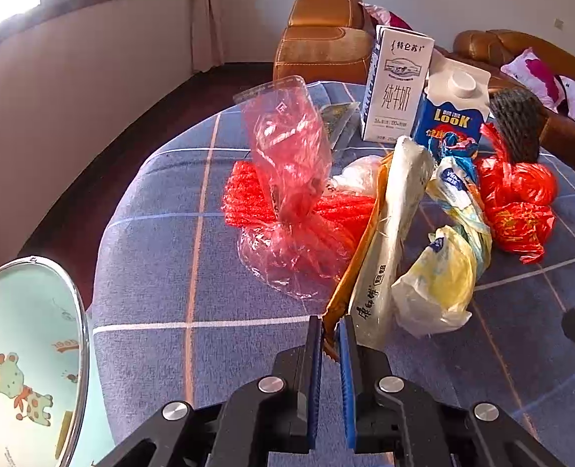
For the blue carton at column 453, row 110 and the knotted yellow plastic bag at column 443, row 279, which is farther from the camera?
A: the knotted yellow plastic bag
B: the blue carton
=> B
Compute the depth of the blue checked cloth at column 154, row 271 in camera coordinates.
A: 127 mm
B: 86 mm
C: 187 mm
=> C
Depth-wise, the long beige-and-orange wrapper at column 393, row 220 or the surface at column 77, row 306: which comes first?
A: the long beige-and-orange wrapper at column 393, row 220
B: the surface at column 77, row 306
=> A
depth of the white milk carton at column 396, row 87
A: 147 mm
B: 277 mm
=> B
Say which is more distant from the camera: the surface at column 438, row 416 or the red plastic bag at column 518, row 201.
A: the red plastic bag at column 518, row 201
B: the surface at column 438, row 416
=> A
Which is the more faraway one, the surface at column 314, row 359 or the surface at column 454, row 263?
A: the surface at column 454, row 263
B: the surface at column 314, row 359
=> A
